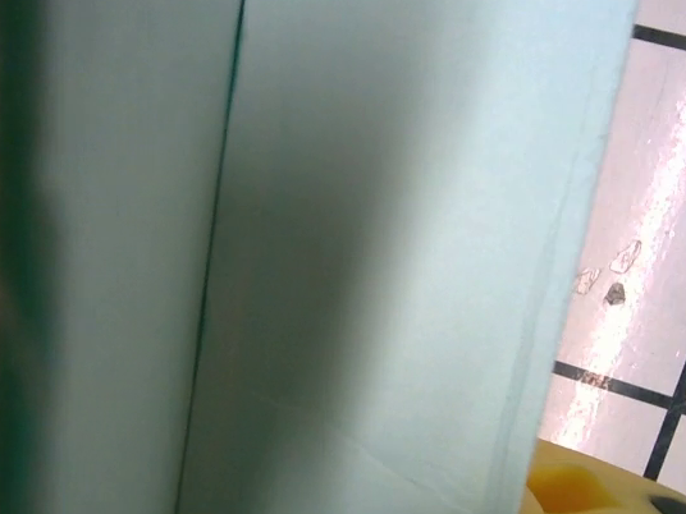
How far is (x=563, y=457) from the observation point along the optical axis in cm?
7.4

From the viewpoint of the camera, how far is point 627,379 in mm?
153

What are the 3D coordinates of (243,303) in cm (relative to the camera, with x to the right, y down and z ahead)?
(-1.2, 0.6, 6.0)

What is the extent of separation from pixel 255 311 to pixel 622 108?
0.137m

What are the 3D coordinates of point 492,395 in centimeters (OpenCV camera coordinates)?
(1.7, 1.6, 5.8)

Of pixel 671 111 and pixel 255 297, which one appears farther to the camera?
pixel 671 111

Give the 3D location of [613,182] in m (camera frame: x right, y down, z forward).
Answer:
(0.079, -0.022, 0.150)

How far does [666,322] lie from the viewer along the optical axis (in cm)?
15.1

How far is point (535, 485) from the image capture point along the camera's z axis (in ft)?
0.225

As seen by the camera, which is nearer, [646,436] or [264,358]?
[264,358]

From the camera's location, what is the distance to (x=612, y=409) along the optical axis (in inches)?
6.04

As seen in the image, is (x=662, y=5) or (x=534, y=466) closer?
(x=534, y=466)

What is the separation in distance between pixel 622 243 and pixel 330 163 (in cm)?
12.5

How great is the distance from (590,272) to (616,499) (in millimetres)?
99

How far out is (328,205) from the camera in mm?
58

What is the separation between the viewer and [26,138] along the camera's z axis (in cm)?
16.6

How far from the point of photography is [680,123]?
0.148 metres

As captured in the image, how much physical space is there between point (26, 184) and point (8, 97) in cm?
3.0

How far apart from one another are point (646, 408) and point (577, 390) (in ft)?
0.066

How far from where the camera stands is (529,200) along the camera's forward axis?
2.22 inches

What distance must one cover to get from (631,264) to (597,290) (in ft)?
0.041
